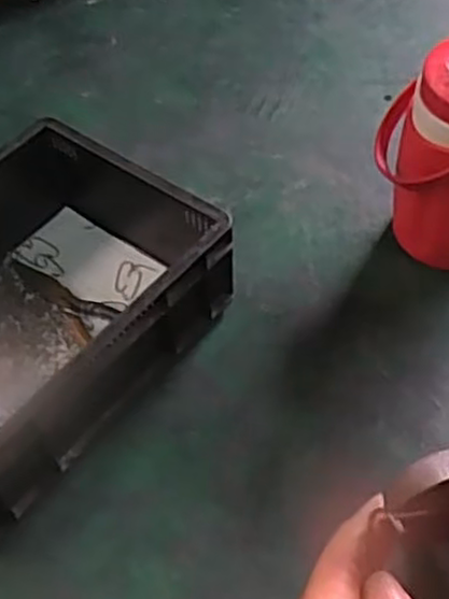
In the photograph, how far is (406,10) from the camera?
104.1 centimetres

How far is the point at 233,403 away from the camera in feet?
2.247

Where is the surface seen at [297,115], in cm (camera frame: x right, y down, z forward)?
(8.6, -21.6, 91.3)

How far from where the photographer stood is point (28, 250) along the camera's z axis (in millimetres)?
804

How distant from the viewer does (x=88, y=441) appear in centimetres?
66.2

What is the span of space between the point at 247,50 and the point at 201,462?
0.593 meters

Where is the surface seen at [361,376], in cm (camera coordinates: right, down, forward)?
(12.3, 7.0, 70.3)

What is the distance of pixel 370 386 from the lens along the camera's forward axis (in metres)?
0.696

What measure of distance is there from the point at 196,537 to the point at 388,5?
77.1cm

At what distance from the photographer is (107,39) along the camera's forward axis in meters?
1.036

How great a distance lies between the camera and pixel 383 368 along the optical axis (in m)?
0.707

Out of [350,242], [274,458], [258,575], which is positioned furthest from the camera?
[350,242]

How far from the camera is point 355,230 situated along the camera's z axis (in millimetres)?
813

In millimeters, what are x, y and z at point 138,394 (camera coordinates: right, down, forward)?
(-77, 84, 690)

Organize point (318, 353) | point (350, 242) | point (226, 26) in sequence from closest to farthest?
point (318, 353), point (350, 242), point (226, 26)

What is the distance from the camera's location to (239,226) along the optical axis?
2.671ft

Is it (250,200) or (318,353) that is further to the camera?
(250,200)

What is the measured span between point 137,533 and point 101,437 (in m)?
0.090

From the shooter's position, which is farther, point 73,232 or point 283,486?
point 73,232

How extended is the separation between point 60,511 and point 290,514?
185 millimetres

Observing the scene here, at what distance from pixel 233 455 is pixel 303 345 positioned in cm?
13.2

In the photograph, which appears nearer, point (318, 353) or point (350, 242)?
point (318, 353)

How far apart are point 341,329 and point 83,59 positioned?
53.3 cm
